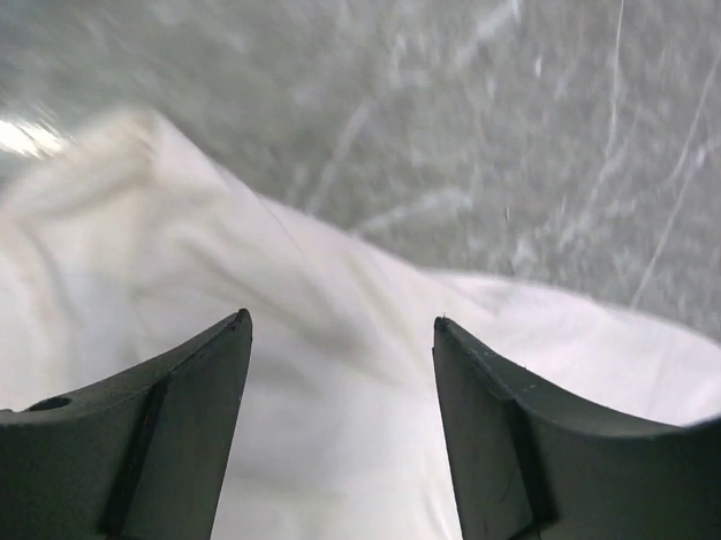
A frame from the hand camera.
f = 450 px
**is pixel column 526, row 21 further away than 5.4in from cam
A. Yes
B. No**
A.

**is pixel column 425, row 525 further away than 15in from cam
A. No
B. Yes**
A.

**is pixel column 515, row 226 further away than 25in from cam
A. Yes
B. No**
B.

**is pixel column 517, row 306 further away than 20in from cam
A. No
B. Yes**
A.

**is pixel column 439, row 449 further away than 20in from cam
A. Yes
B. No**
B.

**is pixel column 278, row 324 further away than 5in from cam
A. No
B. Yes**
B.

